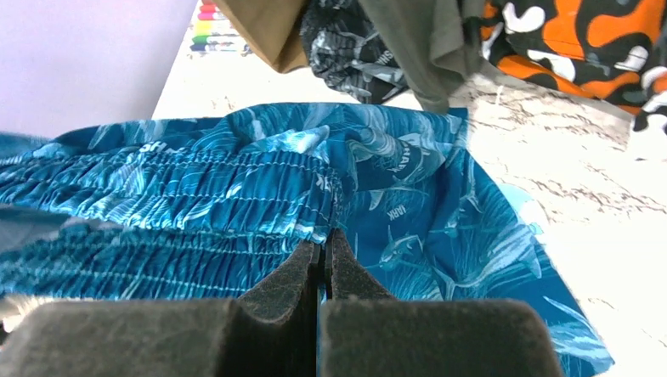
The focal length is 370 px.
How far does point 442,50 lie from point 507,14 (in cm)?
4.9

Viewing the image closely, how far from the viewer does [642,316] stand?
243mm

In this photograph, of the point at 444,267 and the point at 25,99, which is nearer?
the point at 444,267

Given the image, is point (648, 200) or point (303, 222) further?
point (648, 200)

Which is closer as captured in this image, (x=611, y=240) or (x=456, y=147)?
(x=611, y=240)

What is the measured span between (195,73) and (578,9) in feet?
1.75

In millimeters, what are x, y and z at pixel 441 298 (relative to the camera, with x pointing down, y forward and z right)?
(93, 307, 91)

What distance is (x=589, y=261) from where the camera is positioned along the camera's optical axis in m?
0.26

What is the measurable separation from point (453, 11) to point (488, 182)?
13.8cm

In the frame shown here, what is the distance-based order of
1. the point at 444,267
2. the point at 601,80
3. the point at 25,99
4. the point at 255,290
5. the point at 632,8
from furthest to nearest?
the point at 25,99 → the point at 444,267 → the point at 601,80 → the point at 632,8 → the point at 255,290

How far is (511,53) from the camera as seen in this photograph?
0.28 metres

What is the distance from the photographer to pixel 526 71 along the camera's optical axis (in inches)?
10.87

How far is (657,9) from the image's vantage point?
216 mm

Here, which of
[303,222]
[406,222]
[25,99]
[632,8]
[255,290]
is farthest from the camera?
[25,99]

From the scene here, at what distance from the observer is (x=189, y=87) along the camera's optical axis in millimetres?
604

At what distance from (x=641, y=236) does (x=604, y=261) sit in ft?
0.09

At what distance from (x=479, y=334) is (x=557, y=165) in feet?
0.99

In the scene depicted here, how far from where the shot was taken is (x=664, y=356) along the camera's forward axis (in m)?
0.23

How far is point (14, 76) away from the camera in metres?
0.54

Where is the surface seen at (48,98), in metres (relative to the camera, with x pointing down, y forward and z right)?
(-0.143, 0.584, -0.450)

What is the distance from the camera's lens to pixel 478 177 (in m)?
0.31

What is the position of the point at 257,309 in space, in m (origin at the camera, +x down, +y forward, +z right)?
(0.024, 0.073, -0.015)

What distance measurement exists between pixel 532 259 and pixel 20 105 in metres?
0.71
